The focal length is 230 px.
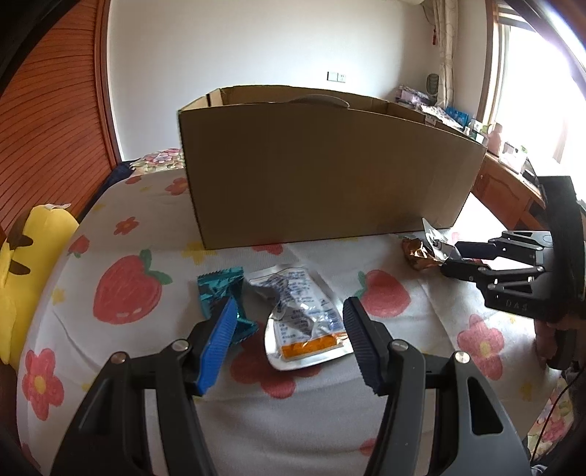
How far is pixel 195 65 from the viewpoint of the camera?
121.3cm

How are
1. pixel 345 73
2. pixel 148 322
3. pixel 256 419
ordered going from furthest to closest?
pixel 345 73, pixel 148 322, pixel 256 419

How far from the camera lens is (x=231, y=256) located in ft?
0.619

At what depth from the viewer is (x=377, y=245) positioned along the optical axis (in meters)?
0.212

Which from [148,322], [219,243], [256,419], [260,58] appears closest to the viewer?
[256,419]

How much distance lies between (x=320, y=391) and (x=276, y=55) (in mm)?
1954

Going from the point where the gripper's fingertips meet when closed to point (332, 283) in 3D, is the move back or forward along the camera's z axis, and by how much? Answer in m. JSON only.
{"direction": "forward", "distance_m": 0.043}

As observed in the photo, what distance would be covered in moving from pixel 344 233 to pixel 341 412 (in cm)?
15.5

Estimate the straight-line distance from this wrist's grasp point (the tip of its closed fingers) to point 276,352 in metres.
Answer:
0.031

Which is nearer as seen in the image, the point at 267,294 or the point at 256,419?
the point at 256,419

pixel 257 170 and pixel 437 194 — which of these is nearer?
pixel 257 170

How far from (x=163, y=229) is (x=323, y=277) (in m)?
0.168

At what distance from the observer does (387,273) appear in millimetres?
184

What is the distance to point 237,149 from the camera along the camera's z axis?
0.134 m

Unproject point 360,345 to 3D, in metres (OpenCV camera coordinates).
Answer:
(0.030, 0.044, 0.086)

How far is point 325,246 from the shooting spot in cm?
20.6

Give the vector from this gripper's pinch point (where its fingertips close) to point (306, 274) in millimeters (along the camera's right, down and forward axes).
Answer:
(12, -10, 45)

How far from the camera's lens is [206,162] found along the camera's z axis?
13.6 cm

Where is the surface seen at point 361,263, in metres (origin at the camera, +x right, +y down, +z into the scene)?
(0.062, 0.018, 0.193)

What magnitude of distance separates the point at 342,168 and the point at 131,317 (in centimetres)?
19.6

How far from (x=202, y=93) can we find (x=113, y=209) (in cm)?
169.9

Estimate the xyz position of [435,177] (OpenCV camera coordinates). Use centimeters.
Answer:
(14.0, -6.4, 18.1)

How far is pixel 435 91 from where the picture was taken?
4.671ft

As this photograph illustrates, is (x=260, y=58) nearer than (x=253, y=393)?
No

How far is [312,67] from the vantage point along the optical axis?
1.408 metres

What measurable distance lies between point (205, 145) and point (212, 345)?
0.116 m

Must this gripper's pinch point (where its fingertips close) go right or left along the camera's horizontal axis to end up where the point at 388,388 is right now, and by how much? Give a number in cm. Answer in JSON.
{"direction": "right", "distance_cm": 3.3}
